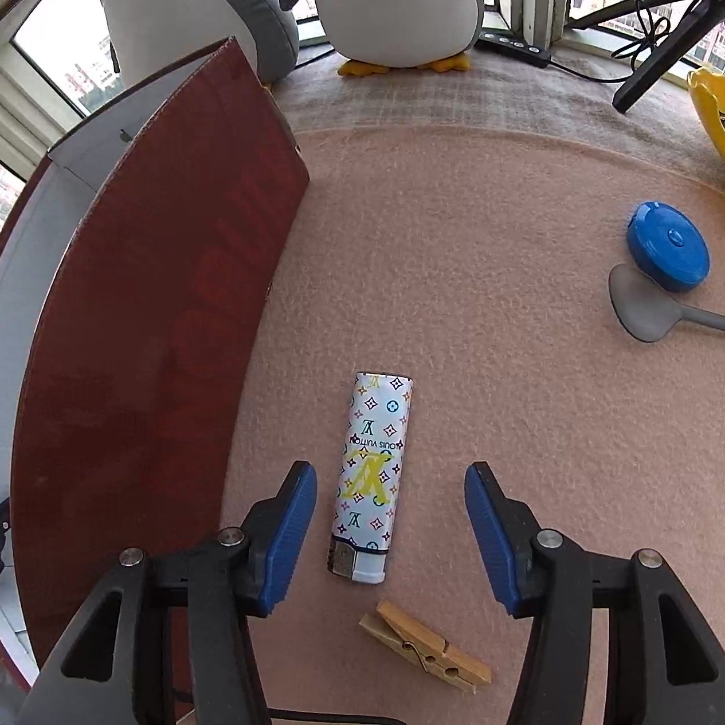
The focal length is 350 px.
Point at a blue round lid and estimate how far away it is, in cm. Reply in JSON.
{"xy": [669, 250], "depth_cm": 12.2}
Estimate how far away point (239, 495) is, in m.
0.14
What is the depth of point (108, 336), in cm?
7.8
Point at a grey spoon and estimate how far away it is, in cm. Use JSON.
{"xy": [646, 312], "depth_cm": 12.3}
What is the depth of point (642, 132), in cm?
15.6
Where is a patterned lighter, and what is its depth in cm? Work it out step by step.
Location: (379, 413)
Edge pixels: (341, 473), (399, 481)
Size in the image = sqrt((399 - 341)**2 + (481 - 473)**2) = 59 px
Actual size ~ 2.2 cm
Depth = focal length * actual size / size in the image = 350 * 2.2 / 59 = 13.1 cm
